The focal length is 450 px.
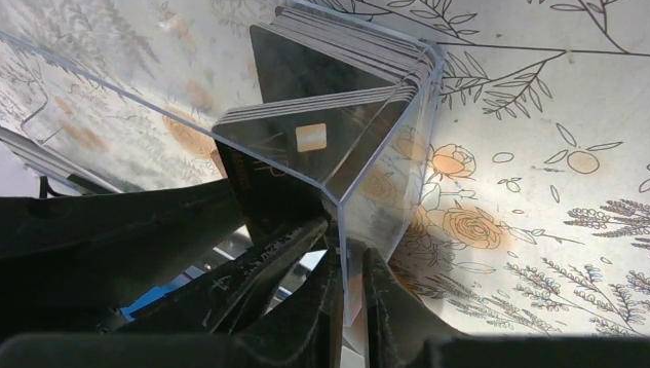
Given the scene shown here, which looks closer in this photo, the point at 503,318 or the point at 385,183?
the point at 385,183

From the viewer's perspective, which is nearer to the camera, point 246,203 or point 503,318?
point 246,203

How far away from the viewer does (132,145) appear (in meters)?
0.367

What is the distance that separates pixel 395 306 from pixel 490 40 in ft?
0.259

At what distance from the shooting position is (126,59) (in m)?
0.258

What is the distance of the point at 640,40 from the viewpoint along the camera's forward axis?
0.099m

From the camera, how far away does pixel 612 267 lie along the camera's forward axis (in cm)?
15.7

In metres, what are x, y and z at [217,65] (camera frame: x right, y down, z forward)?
(-0.049, -0.054, 0.209)

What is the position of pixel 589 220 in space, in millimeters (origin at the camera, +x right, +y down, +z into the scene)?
(92, 13, 147)

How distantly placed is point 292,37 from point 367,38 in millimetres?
24

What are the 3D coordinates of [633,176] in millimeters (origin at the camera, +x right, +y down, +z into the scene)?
(91, -2, 125)

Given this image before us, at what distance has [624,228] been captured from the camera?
14.0 centimetres

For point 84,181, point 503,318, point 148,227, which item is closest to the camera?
point 148,227

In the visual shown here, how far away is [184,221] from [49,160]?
565 mm

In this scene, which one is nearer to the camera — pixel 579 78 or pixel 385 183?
pixel 579 78

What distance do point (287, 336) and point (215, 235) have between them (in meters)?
0.091

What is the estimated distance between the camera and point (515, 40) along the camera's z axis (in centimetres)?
11.7

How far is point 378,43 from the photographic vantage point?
0.448ft

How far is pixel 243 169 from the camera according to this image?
145 mm

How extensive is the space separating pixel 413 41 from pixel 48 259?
4.55 inches

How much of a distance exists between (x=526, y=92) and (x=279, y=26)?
3.17 inches

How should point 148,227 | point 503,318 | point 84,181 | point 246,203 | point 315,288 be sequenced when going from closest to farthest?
point 315,288 < point 148,227 < point 246,203 < point 503,318 < point 84,181

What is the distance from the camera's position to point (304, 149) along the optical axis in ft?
0.396
